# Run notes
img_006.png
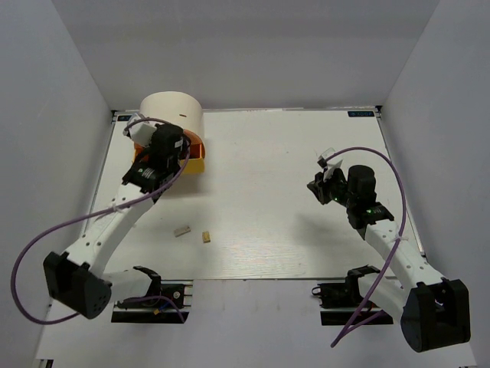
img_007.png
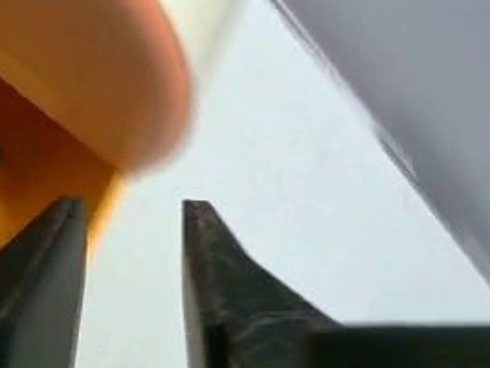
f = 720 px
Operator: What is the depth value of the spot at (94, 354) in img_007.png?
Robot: 45.7 centimetres
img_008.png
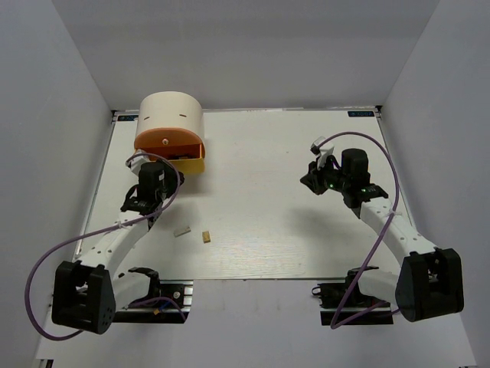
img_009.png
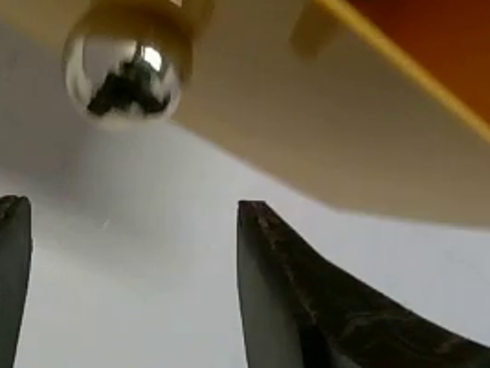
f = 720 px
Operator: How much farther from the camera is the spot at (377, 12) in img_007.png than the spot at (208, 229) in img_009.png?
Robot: 30.3 centimetres
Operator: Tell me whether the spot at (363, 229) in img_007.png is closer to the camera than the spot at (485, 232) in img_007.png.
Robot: yes
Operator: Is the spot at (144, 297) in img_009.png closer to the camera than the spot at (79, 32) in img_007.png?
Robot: no
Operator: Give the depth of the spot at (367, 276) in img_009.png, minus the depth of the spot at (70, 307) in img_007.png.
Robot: 25.9 centimetres
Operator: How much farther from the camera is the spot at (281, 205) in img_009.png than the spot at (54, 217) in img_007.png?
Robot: 21.8 centimetres
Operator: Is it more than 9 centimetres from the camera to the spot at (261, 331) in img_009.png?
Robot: yes
